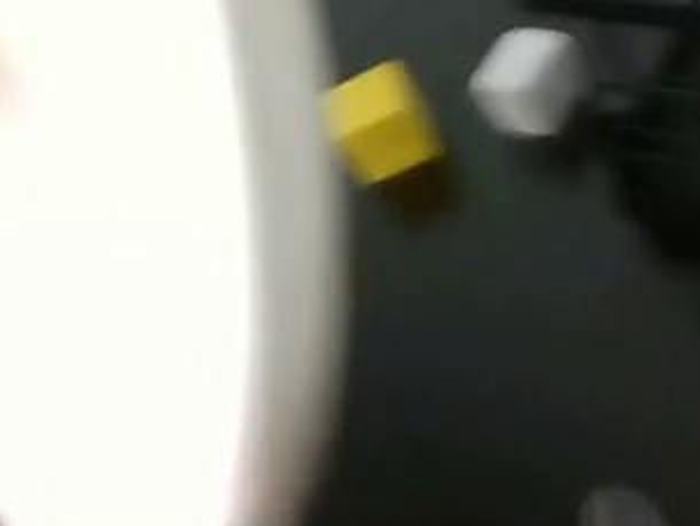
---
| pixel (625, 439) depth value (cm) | 51.3 |
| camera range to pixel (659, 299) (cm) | 54.1 |
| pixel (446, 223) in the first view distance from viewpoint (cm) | 60.9 |
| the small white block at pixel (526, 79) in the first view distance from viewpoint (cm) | 60.6 |
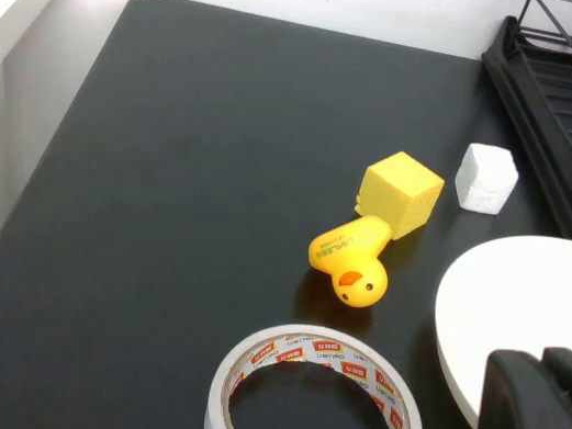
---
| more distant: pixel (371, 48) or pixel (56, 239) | pixel (371, 48) |
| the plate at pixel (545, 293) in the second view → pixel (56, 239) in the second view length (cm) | 28.9 |
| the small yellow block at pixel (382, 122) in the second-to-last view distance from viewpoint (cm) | 63.0 |
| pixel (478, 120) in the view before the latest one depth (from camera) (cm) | 63.5 |
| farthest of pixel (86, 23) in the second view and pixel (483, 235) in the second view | pixel (86, 23) in the second view |
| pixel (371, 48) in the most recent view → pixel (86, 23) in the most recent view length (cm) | 28.6 |
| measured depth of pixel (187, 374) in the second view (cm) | 31.6 |
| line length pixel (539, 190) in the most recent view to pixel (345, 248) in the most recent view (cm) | 21.5 |
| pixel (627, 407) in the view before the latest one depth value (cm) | 52.1 |
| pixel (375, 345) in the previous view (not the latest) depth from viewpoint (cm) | 58.9 |
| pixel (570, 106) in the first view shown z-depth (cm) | 61.6 |
